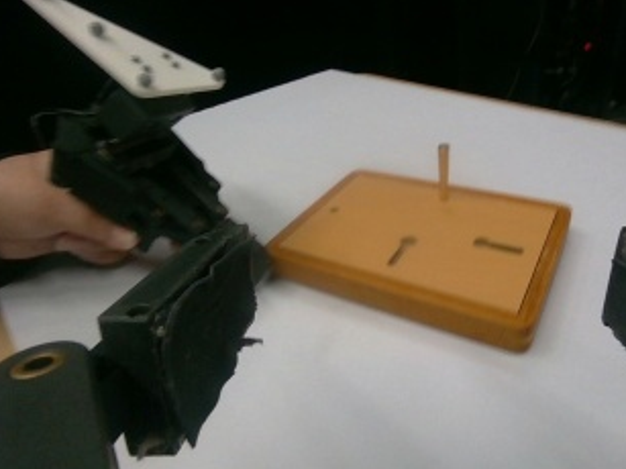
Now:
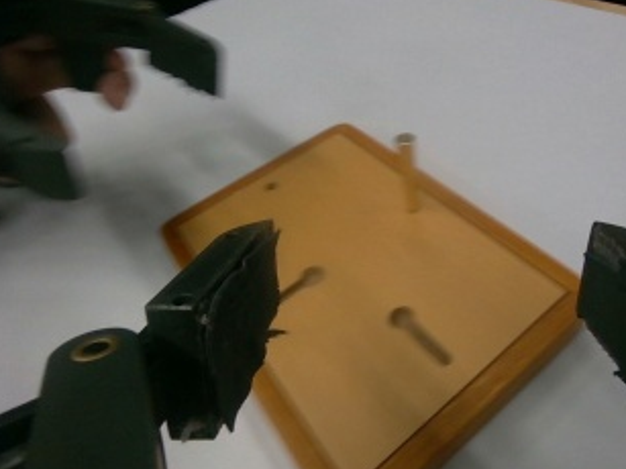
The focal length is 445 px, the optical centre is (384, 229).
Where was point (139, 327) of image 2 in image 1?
hidden
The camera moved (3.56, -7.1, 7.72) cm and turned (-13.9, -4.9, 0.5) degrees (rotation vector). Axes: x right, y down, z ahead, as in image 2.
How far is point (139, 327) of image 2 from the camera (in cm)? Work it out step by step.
Same point in image 1: hidden, so can't triangulate
Depth by eye ~ 21.1 cm
